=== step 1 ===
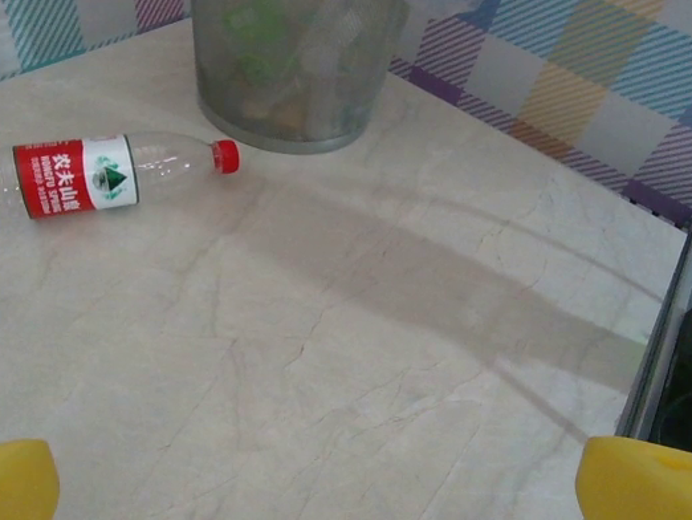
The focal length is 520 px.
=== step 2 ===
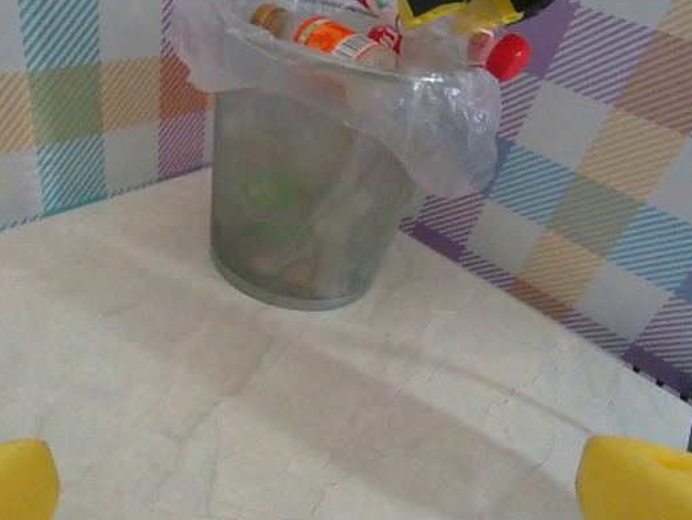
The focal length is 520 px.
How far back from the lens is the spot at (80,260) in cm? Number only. 55.7
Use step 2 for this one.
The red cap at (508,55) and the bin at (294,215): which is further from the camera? bin
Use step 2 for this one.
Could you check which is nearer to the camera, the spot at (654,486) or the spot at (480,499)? spot at (654,486)
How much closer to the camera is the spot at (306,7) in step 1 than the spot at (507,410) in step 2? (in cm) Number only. 8.5
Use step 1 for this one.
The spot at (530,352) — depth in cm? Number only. 46.6
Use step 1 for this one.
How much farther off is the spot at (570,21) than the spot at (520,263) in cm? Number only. 12.4
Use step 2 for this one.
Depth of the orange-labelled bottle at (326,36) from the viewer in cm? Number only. 44.5
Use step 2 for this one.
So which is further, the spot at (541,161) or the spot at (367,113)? spot at (541,161)
